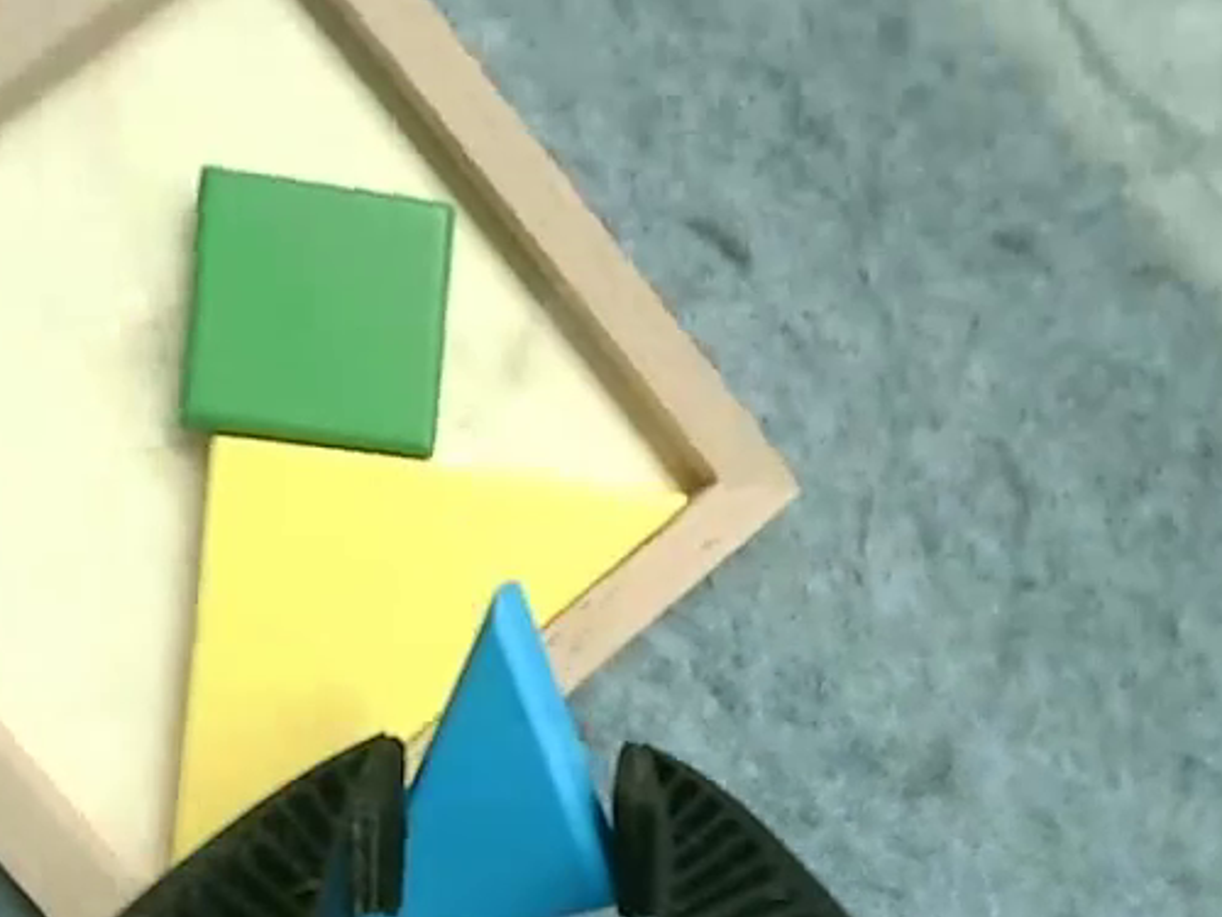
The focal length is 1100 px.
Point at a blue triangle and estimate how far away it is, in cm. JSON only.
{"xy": [502, 832], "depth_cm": 11.8}
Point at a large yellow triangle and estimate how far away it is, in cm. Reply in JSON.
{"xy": [328, 617], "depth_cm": 15.3}
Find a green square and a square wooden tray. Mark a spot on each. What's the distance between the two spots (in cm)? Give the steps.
Green square: at (318, 311), depth ≈ 15.2 cm
Square wooden tray: at (717, 478), depth ≈ 16.3 cm
Offset across the image ≈ 6.1 cm
Depth offset = 16.3 − 15.2 = 1.1 cm
Distance = √(offset across the image² + depth offset²) = √(6.1² + 1.1²) = 6.2 cm
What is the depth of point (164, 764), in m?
0.156
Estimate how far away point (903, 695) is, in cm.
17.6
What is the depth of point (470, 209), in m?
0.163
